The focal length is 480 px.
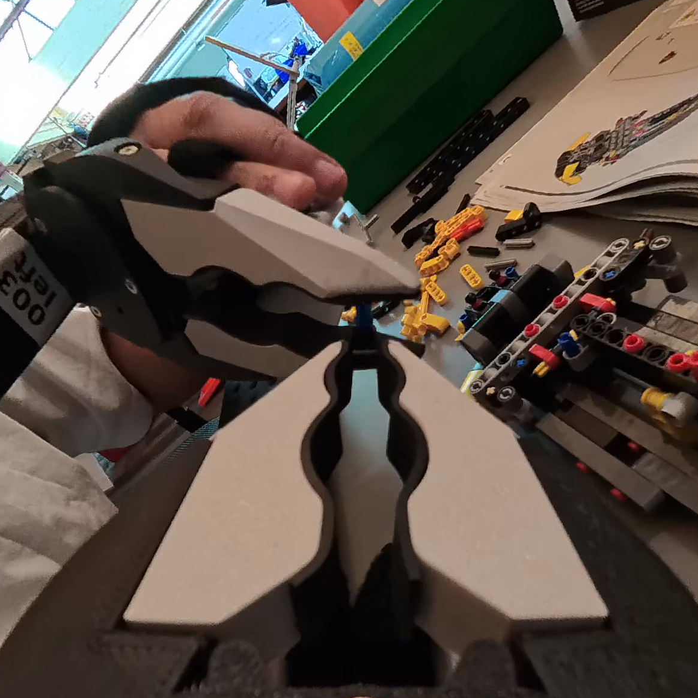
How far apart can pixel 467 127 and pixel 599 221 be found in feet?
0.906

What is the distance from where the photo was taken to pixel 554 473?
3.29 inches

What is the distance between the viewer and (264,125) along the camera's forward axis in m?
0.191

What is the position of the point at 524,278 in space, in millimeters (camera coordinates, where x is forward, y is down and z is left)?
(221, -31, -81)

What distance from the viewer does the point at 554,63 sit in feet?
1.551

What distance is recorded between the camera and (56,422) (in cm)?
37.8

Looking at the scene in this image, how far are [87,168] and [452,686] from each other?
0.178m

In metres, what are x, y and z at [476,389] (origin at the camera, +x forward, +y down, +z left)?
(0.200, 0.018, -0.055)

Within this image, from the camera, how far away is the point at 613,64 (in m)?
0.383

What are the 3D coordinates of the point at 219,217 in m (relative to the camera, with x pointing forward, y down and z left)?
(0.150, -0.038, 0.037)

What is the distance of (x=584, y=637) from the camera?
57 mm

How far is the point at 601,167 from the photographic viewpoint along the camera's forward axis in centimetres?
28.7

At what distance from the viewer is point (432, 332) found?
1.025 ft

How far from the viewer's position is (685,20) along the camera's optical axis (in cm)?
34.9
